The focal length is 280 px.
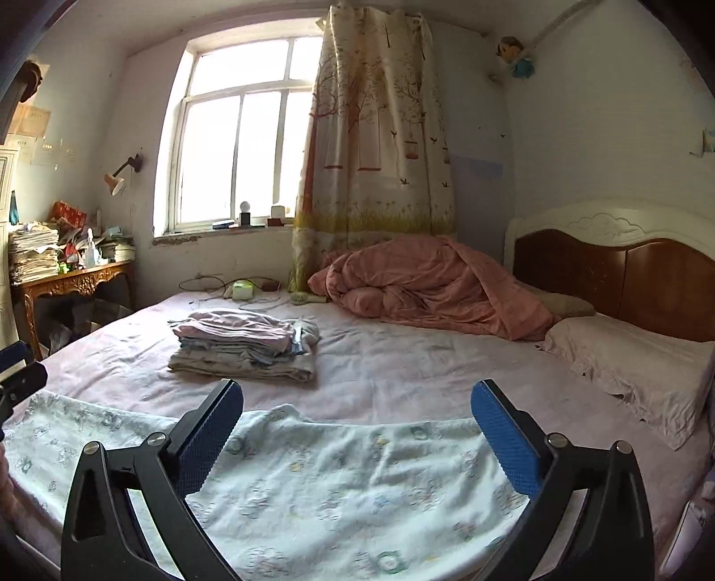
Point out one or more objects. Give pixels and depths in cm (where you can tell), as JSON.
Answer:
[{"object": "cluttered desk", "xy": [76, 279]}, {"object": "bed", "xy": [402, 358], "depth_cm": 72.1}, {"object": "pink quilt", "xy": [429, 286], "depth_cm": 105.0}, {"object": "window", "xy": [241, 143]}]

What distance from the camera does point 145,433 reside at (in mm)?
313

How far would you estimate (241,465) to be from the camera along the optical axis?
0.314 m

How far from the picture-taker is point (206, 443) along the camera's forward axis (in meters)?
0.073

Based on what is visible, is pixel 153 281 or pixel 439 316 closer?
pixel 439 316

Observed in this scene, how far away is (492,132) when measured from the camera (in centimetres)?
134.7

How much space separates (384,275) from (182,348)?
785mm

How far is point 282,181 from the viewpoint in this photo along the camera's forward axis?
1.504m

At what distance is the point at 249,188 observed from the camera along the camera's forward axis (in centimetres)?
149.2

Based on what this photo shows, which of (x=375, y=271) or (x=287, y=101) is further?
(x=287, y=101)

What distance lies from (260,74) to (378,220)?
136.8cm

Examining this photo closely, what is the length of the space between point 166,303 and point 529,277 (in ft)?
6.211

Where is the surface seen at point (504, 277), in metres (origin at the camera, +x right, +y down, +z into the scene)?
(0.591, -0.094, 0.993)

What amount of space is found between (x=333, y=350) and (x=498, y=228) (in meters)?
1.330

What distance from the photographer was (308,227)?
1285mm

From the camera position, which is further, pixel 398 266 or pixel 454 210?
pixel 454 210

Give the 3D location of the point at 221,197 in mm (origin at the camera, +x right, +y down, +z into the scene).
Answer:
(-851, -647, 1482)

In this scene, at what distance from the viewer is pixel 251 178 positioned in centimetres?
148.2
